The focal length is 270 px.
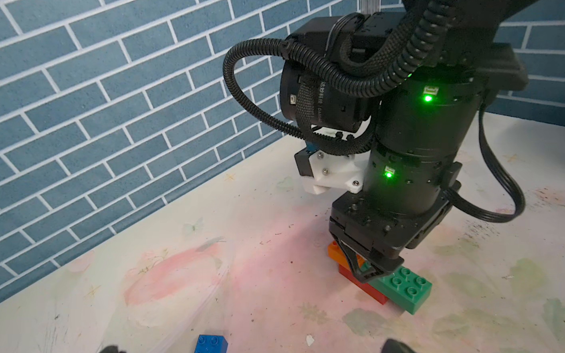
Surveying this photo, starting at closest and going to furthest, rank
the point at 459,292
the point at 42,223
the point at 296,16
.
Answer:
the point at 459,292 → the point at 42,223 → the point at 296,16

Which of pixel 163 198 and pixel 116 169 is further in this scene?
pixel 163 198

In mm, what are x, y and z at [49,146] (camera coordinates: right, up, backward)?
(-400, 48, -423)

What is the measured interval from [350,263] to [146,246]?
0.38 m

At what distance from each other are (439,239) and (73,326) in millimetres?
535

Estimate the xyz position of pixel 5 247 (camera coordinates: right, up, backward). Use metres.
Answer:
(-0.505, -0.118, -0.430)

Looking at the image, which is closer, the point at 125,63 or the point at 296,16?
the point at 125,63

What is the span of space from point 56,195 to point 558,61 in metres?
0.88

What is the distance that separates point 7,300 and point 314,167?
595 millimetres

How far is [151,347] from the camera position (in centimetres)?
31.8

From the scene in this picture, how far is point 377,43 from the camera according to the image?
162 millimetres

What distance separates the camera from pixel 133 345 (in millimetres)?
325

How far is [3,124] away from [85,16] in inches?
7.97

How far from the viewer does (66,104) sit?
420 millimetres

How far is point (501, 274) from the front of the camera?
1.066 ft

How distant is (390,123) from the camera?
7.23 inches

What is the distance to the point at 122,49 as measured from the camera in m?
0.44

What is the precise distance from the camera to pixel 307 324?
31.3cm

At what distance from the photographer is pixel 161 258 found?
1.424 ft

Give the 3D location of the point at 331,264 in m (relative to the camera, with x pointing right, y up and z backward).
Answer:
(0.064, -0.114, -0.369)

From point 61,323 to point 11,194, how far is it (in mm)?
225

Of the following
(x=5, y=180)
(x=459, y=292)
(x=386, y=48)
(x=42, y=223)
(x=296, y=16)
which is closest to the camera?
(x=386, y=48)

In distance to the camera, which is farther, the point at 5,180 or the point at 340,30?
the point at 5,180
